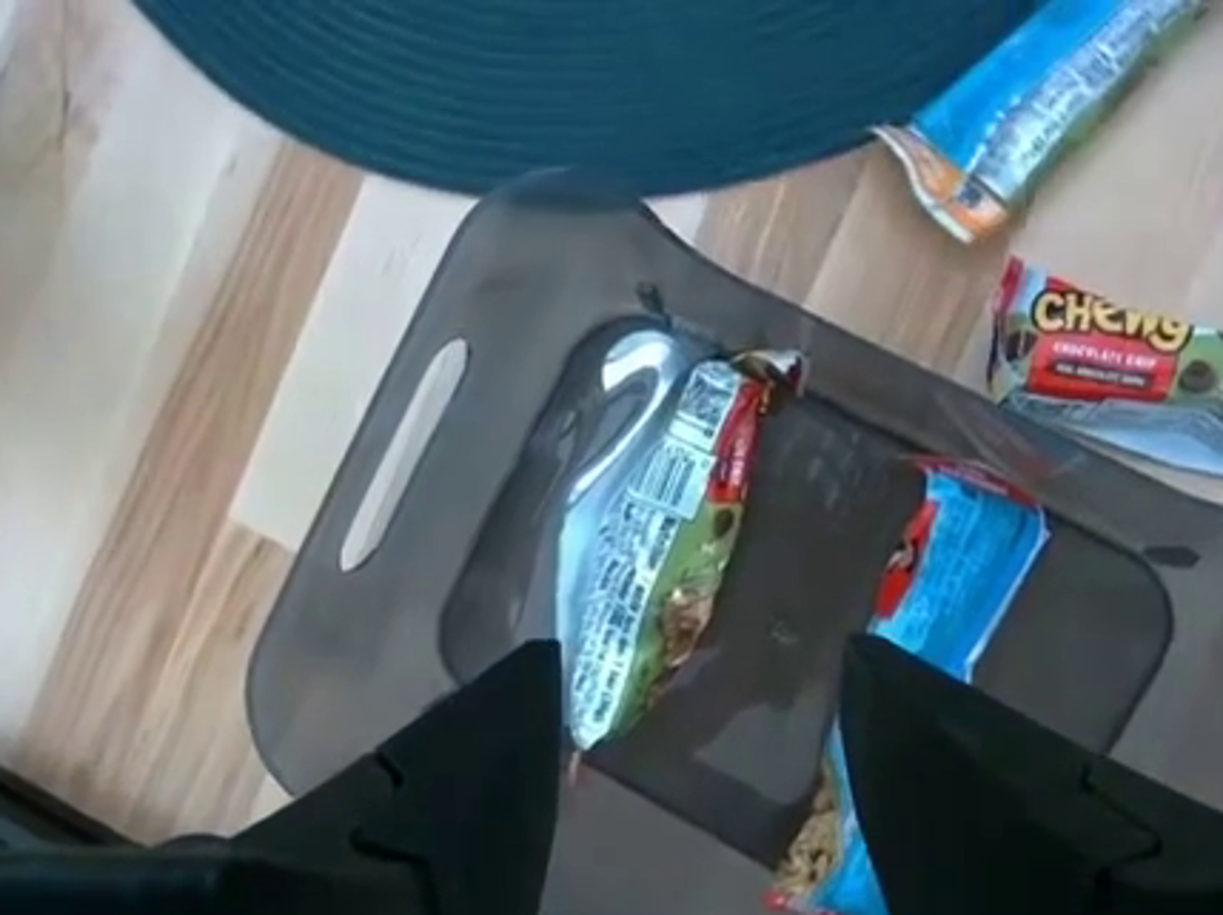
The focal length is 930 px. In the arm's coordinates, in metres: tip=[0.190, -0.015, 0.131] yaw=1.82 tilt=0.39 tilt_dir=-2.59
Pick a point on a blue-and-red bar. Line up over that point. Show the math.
Blue-and-red bar: pixel (945, 582)
Spot straight below the gripper: (727, 605)
Error right in the image ≈ 0.051 m
Error up in the image ≈ 0.007 m
Image right, in the arm's axes = (cos(yaw), sin(yaw)) = (cos(1.82), sin(1.82)) = (-0.247, 0.969)
Image up, in the arm's axes = (-sin(yaw), cos(yaw)) = (-0.969, -0.247)
Move = error right × image right + error up × image up = 0.051 × (-0.247, 0.969) + 0.007 × (-0.969, -0.247) = (-0.019, 0.048) m
Target = tip + move = (0.190, -0.015) + (-0.019, 0.048) = (0.171, 0.033) m
Distance to move = √((-0.019)² + 0.048²) = 0.052 m
Lined up before moving (within 0.02 m)? 0.052 ≥ 0.02, so no
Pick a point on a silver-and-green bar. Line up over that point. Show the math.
Silver-and-green bar: pixel (659, 528)
Spot straight below the gripper: (727, 605)
Error right in the image ≈ -0.015 m
Error up in the image ≈ 0.019 m
Image right, in the arm's axes = (cos(yaw), sin(yaw)) = (cos(1.82), sin(1.82)) = (-0.247, 0.969)
Image up, in the arm's axes = (-sin(yaw), cos(yaw)) = (-0.969, -0.247)
Move = error right × image right + error up × image up = -0.015 × (-0.247, 0.969) + 0.019 × (-0.969, -0.247) = (-0.015, -0.019) m
Target = tip + move = (0.190, -0.015) + (-0.015, -0.019) = (0.175, -0.034) m
Distance to move = √((-0.015)² + (-0.019)²) = 0.024 m
Lined up before moving (within 0.02 m)? 0.024 ≥ 0.02, so no
